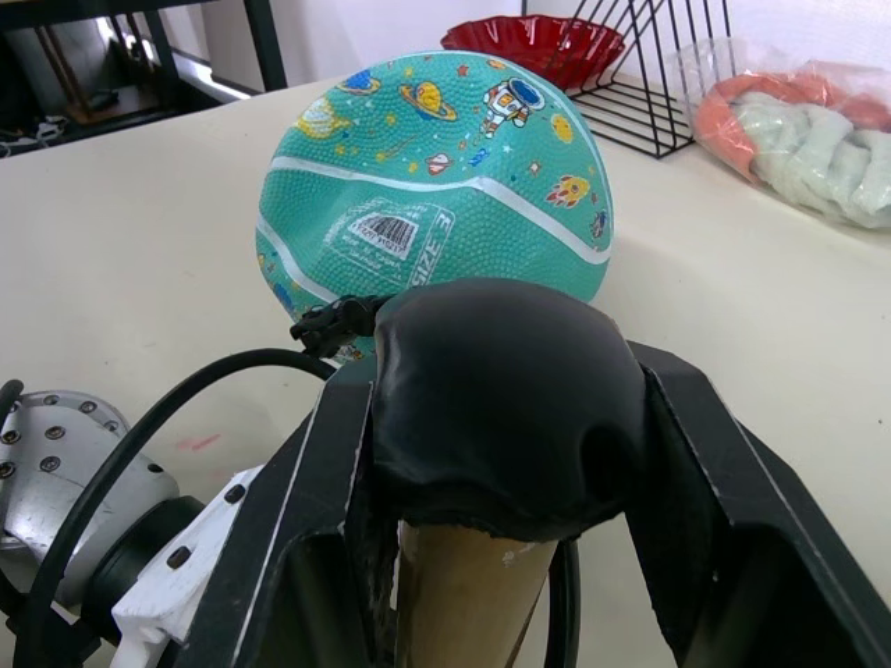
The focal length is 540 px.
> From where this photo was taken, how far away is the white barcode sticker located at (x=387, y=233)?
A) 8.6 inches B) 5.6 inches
A)
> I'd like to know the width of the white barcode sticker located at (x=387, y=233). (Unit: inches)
0.6 inches.
